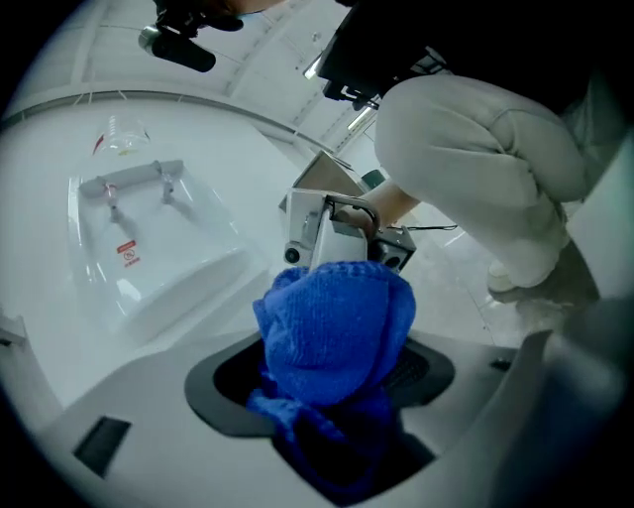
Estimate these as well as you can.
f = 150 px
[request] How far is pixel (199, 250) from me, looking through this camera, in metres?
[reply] Somewhere near 0.22 m.
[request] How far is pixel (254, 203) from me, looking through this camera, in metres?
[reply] Somewhere near 0.84 m.
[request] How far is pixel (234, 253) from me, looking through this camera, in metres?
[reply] Somewhere near 0.22 m.
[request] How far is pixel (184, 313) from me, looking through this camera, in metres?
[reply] Somewhere near 0.14 m.
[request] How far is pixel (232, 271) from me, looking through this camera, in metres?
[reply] Somewhere near 0.21 m.
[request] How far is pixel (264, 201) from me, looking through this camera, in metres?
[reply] Somewhere near 0.92 m.
